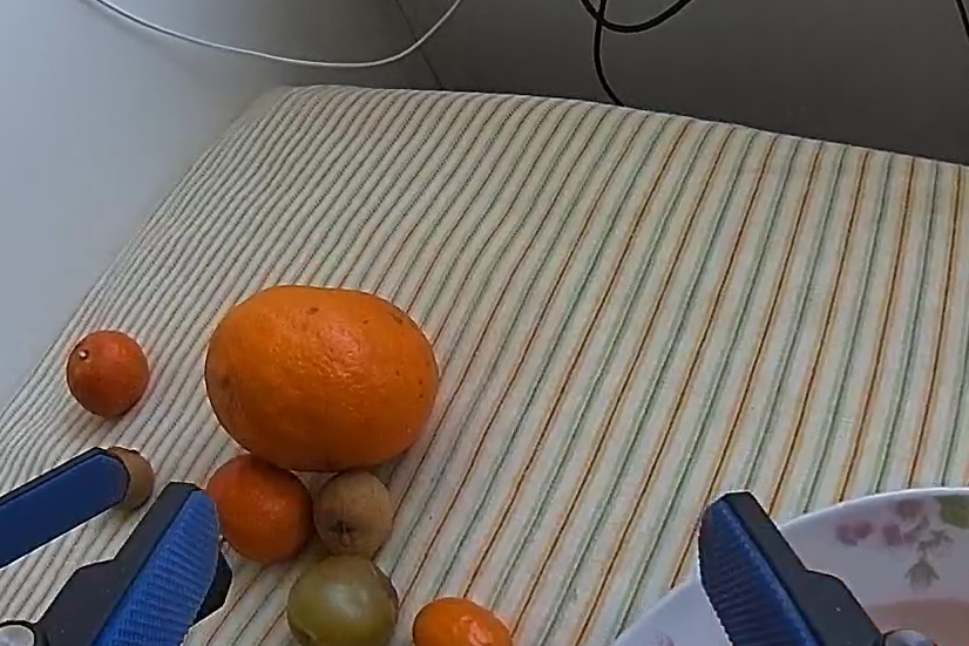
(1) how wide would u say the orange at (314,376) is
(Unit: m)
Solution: About 0.070 meters.
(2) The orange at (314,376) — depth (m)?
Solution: About 0.198 meters.
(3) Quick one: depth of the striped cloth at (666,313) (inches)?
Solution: About 9.1 inches.
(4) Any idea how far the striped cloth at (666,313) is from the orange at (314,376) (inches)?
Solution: About 4.5 inches.
